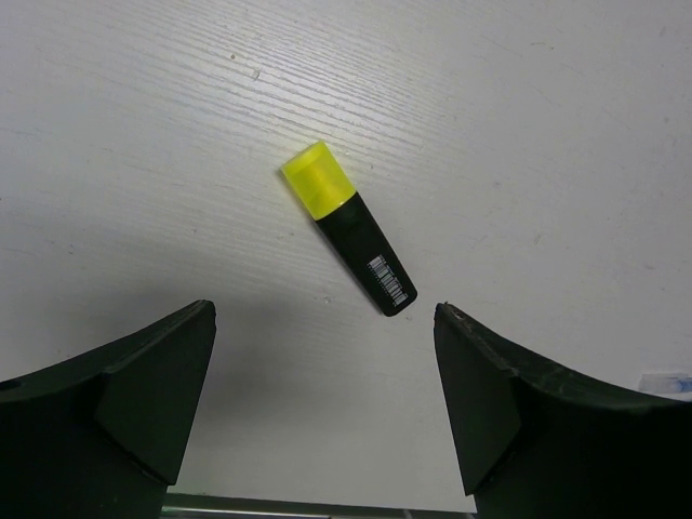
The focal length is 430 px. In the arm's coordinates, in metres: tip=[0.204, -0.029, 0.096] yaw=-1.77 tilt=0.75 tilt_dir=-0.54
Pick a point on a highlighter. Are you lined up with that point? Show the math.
Highlighter: at (314, 173)
Going straight down, the gripper lands at: (282, 265)
Error right in the image ≈ 0.015 m
Error up in the image ≈ 0.049 m
Image right, in the arm's axes = (cos(yaw), sin(yaw)) = (cos(-1.77), sin(-1.77)) = (-0.198, -0.980)
Image up, in the arm's axes = (-sin(yaw), cos(yaw)) = (0.980, -0.198)
Move = error right × image right + error up × image up = 0.015 × (-0.198, -0.980) + 0.049 × (0.980, -0.198) = (0.045, -0.024) m
Target = tip + move = (0.204, -0.029) + (0.045, -0.024) = (0.249, -0.053) m
Length of the move = √(0.045² + (-0.024)²) = 0.051 m
Lined up (within 0.02 m)? 0.051 ≥ 0.02, so no
